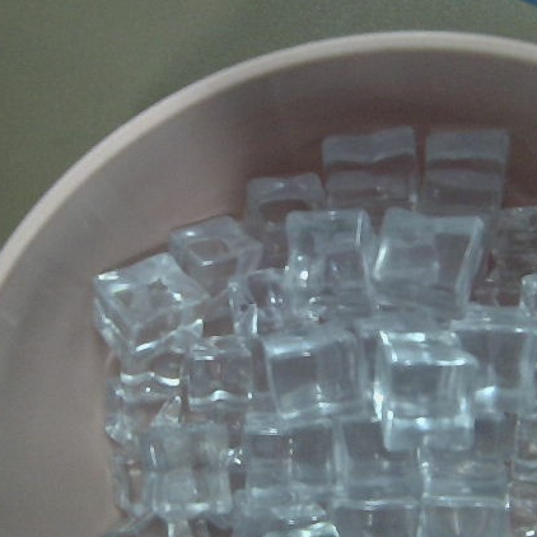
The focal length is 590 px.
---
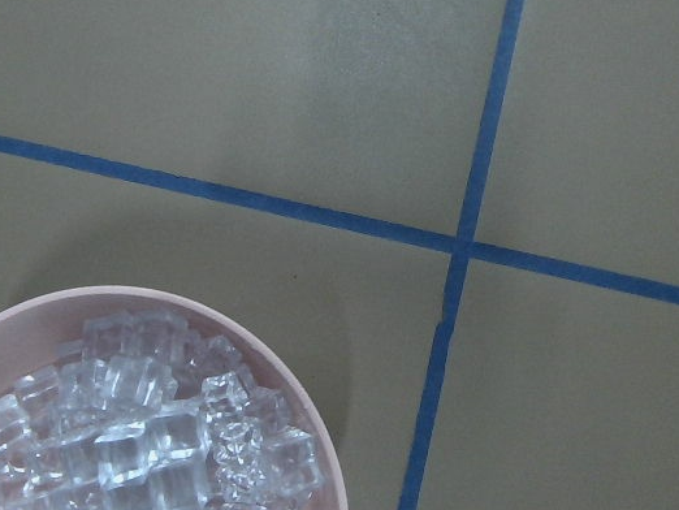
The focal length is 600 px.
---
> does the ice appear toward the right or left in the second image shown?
left
